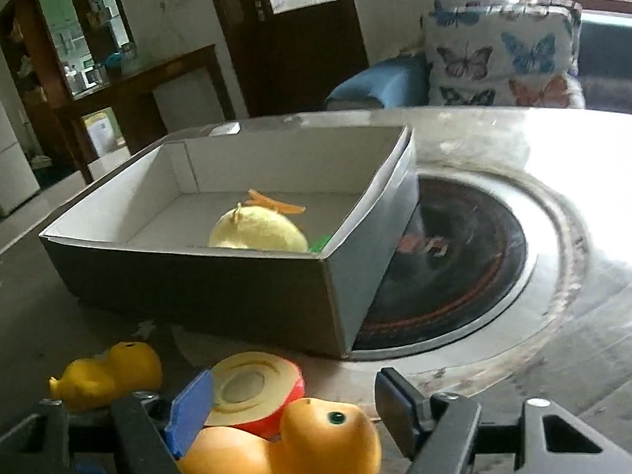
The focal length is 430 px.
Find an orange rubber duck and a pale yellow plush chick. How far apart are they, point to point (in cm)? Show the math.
Orange rubber duck: pixel (288, 449), depth ≈ 14.0 cm
Pale yellow plush chick: pixel (260, 232), depth ≈ 26.3 cm
Difference in the image plane ≈ 8.9 cm
Depth difference = 26.3 − 14.0 = 12.3 cm
Total distance = √(difference in the image plane² + depth difference²) = √(8.9² + 12.3²) = 15.2 cm
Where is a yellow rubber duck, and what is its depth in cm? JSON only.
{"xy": [106, 376], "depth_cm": 22.2}
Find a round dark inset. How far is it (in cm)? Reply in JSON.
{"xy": [460, 255], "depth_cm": 26.7}
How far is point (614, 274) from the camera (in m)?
0.210
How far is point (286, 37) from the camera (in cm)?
220.6
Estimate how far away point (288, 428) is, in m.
0.144
